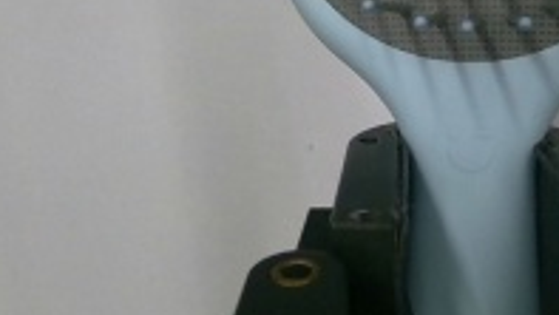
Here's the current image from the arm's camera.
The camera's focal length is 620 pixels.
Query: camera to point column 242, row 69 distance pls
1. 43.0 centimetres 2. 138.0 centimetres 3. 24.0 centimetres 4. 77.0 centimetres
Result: 3
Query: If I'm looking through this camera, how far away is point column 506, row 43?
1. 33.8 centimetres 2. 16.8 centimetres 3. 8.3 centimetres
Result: 3
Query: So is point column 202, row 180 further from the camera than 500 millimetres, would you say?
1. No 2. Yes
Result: 1
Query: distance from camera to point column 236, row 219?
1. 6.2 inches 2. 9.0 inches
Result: 2
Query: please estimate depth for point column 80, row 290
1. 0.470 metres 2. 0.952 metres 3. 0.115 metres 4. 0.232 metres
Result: 4
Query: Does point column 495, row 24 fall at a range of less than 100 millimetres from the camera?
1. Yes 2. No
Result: 1
